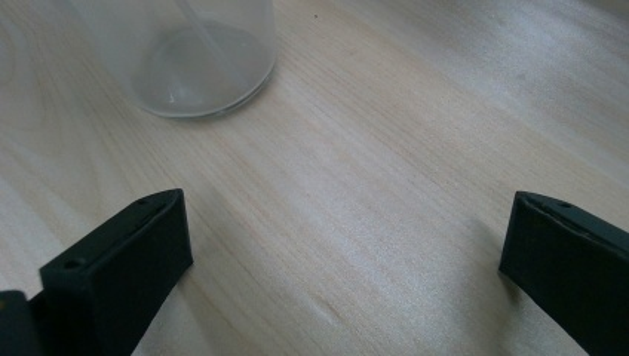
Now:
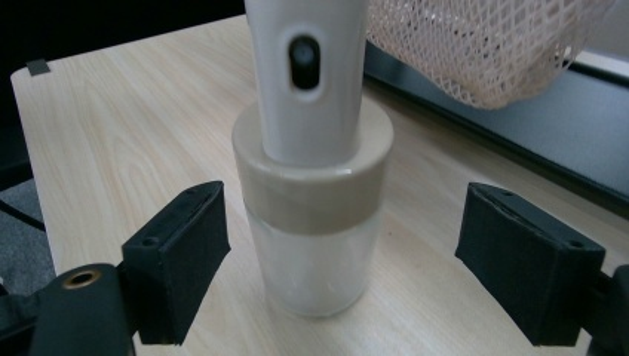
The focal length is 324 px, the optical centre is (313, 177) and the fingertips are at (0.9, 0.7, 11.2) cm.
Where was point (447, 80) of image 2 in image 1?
out of view
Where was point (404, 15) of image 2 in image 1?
out of view
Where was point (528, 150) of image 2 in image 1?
out of view
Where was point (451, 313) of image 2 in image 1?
[394, 105]
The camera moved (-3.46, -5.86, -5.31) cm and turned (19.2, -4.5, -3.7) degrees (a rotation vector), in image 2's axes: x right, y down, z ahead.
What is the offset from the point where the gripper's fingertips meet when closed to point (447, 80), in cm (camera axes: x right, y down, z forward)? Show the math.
In image 1: out of view, so can't triangulate
Depth: about 20.9 cm
Right of the camera = (x - centre x) * depth / focal length = (447 - 313) * 20.9 / 324 = 8.6 cm
Down from the camera = (y - centre y) * depth / focal length = (80 - 177) * 20.9 / 324 = -6.3 cm
From the fingertips = (right, down, depth) - fingertips = (8.6, -6.3, 20.9) - (0.9, 0.7, 11.2) = (7.7, -7.0, 9.7) cm
Would the fingertips close on that exact spot? no
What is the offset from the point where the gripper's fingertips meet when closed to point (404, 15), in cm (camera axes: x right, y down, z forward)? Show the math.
In image 1: out of view, so can't triangulate
Depth: about 21.2 cm
Right of the camera = (x - centre x) * depth / focal length = (404 - 313) * 21.2 / 324 = 6.0 cm
Down from the camera = (y - centre y) * depth / focal length = (15 - 177) * 21.2 / 324 = -10.6 cm
From the fingertips = (right, down, depth) - fingertips = (6.0, -10.6, 21.2) - (0.9, 0.7, 11.2) = (5.1, -11.3, 10.0) cm
Would the fingertips close on that exact spot? no
